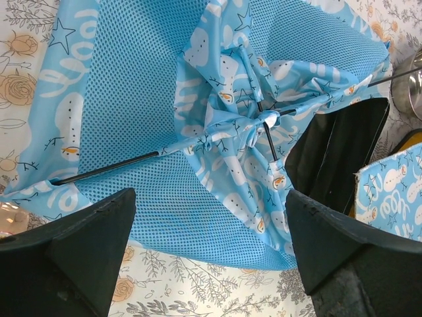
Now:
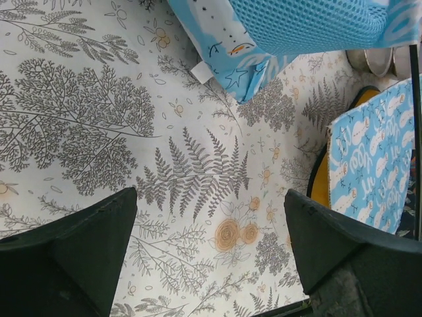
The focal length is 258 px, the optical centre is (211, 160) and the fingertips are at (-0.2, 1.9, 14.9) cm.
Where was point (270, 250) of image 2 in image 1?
[293, 279]
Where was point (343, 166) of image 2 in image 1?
[371, 211]
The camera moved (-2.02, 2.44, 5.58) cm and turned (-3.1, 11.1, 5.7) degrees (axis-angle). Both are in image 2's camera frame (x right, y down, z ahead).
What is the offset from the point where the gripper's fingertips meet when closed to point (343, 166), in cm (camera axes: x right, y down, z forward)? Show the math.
Same point in image 1: (371, 211)
Lens distortion: small
Corrected for the turn = (371, 211) rotated by (3.1, -11.1, -5.7) degrees = (311, 180)
Disparity in x = 311 - 343 = -32 px
Pixels from centre = 311 - 211 = 100 px
Depth = (focal length * move right - pixels from centre * move ahead) / disparity = (258 * (-2.02) - 100 * 5.58) / (-32) = (-521.16 - 558) / (-32) = -1079.16 / (-32) = 33.7 cm
Right of the camera = (x - centre x) * depth / focal length = (343 - 211) * 33.7 / 258 = 17.2 cm
Down from the camera = (y - centre y) * depth / focal length = (166 - 160) * 33.7 / 258 = 0.8 cm
From the fingertips = (right, down, depth) - fingertips = (17.2, 0.8, 33.7) - (-0.2, 1.9, 14.9) = (17.4, -1.1, 18.8) cm
Is that point where the fingertips would close? no
